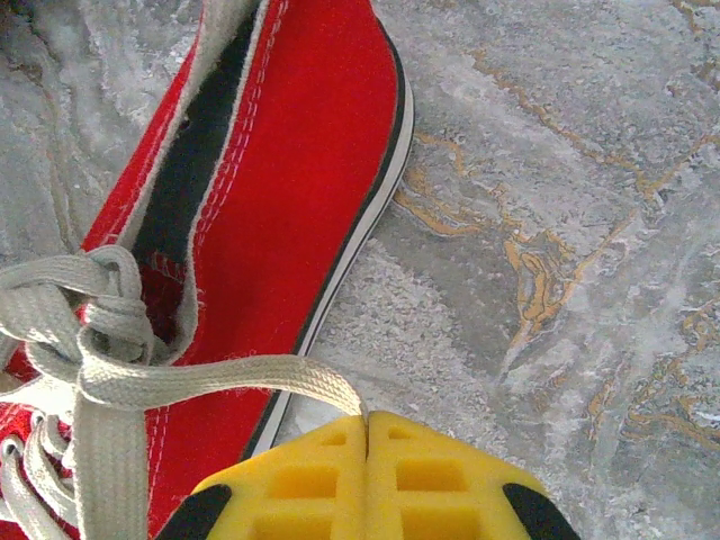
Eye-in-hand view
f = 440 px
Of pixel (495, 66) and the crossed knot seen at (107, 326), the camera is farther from pixel (495, 66).
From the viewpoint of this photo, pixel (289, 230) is 12 centimeters away.
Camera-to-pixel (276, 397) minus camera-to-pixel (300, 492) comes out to 6 centimeters.
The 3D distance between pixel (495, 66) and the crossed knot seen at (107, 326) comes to 14 centimeters.
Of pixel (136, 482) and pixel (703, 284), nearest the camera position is pixel (136, 482).
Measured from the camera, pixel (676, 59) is 14 centimeters away.
